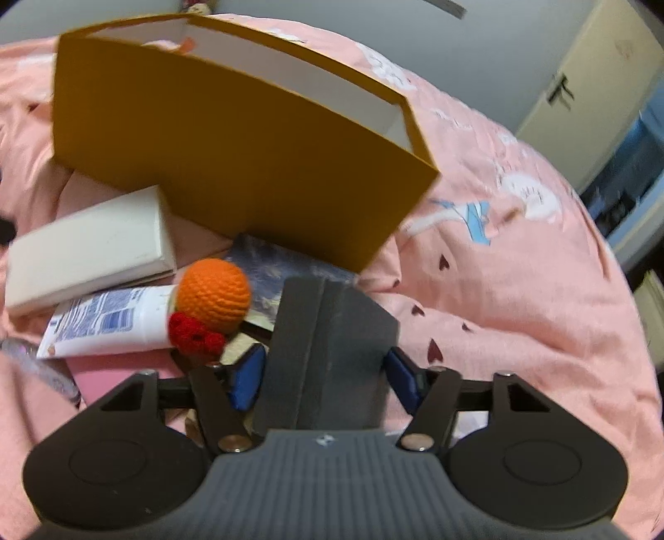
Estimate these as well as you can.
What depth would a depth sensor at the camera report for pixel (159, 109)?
Roughly 15.4 cm.

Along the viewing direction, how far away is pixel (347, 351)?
Roughly 10.3 cm.

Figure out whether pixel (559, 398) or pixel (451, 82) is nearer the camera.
Pixel (559, 398).

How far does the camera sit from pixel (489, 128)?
Roughly 91.6 cm.

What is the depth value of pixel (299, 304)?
Roughly 10.3 cm.

